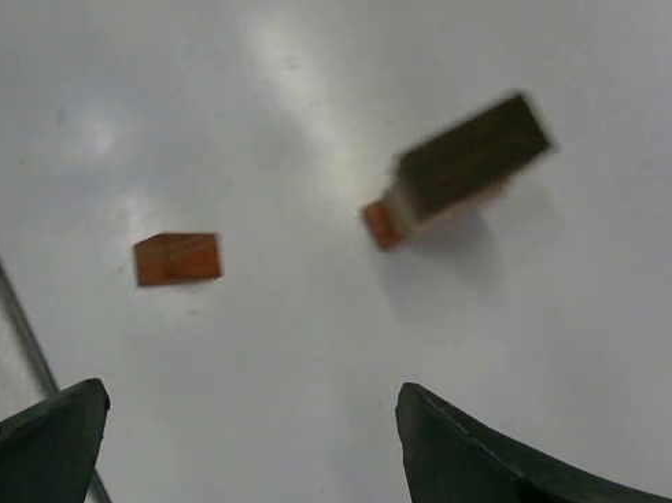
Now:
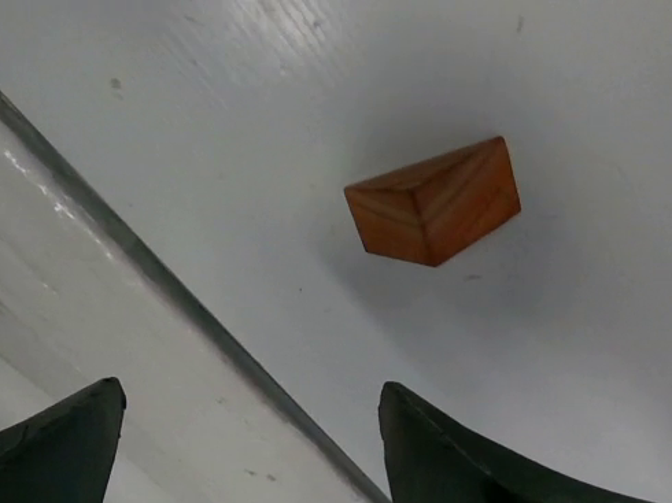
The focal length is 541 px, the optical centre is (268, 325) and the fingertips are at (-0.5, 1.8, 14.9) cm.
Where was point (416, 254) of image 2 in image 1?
[159, 270]
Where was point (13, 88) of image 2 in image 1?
out of view
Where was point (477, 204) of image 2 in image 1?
[197, 258]
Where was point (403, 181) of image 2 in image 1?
[161, 235]
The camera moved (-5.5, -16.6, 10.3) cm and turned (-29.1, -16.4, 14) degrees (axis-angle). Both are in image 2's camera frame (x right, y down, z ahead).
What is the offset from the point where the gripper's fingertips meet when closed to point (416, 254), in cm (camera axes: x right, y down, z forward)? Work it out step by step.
Same point in image 1: (159, 270)
Lens distortion: small
Without the rotation = (159, 270) rotated by (29.1, 16.4, -14) degrees = (261, -30)
Parallax in y = -30 - 254 = -284 px
Pixels from centre = -30 - 325 = -355 px
Depth = (focal length * move down - pixels from centre * move ahead) / parallax = (541 * (-16.6) - (-355) * 10.3) / (-284) = (-8980.6 - (-3656.5)) / (-284) = -5324.1 / (-284) = 18.7 cm
Right of the camera = (x - centre x) * depth / focal length = (416 - 268) * 18.7 / 541 = 5.1 cm
Down from the camera = (y - centre y) * depth / focal length = (254 - 325) * 18.7 / 541 = -2.5 cm
From the fingertips = (right, down, depth) - fingertips = (5.1, -2.5, 18.7) - (-0.5, 1.8, 14.9) = (5.6, -4.3, 3.8) cm
Is that point where the fingertips would close? no
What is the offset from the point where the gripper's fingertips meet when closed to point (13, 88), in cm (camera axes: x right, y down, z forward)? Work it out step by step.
Same point in image 1: out of view, so can't triangulate
Depth ~ 22.7 cm
Right of the camera ~ -10.9 cm
Down from the camera ~ -10.1 cm
From the fingertips = (right, down, depth) - fingertips = (-10.9, -10.1, 22.7) - (-0.5, 1.8, 14.9) = (-10.4, -11.9, 7.8) cm
Is that point where the fingertips would close? no
